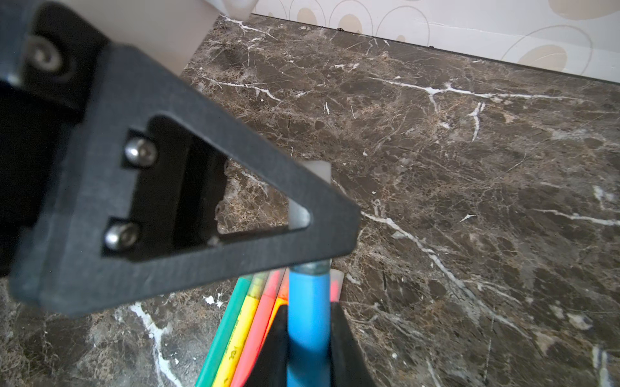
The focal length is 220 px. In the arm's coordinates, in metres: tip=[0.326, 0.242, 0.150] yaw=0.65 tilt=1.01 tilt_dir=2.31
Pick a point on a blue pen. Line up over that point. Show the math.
Blue pen: pixel (308, 311)
Where the gripper would land: (310, 316)
Gap right in the picture ≈ 0.002 m
Gap up in the picture ≈ 0.000 m
Picture right, in the arm's axes = (cos(yaw), sin(yaw)) = (cos(0.65), sin(0.65)) = (0.796, 0.605)
Picture up, in the arm's axes = (-sin(yaw), cos(yaw)) = (-0.605, 0.796)
Move = gap right × picture right + gap up × picture up = 0.002 × (0.796, 0.605) + 0.000 × (-0.605, 0.796) = (0.002, 0.001) m
New position = tip + move = (0.326, 0.242) + (0.002, 0.001) = (0.328, 0.243) m
Distance to move = √(0.002² + 0.001²) = 0.002 m
Lined up to begin with (within 0.02 m)? 0.002 < 0.02, so yes
